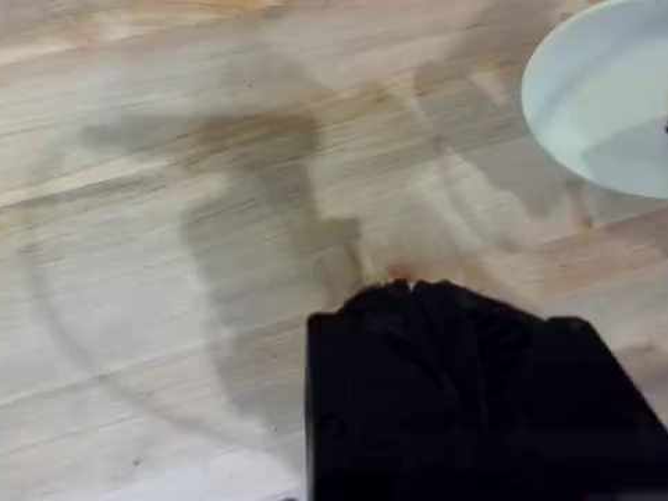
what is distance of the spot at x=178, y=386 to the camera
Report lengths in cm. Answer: Around 38.1 centimeters
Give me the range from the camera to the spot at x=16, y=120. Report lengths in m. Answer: Around 0.335 meters
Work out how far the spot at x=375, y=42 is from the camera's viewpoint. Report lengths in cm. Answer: Around 38.9 centimeters
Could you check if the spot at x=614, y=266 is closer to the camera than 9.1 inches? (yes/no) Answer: No
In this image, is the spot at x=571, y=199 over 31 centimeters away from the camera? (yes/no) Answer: Yes
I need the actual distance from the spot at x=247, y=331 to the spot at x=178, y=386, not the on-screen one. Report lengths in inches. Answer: Around 2.6 inches
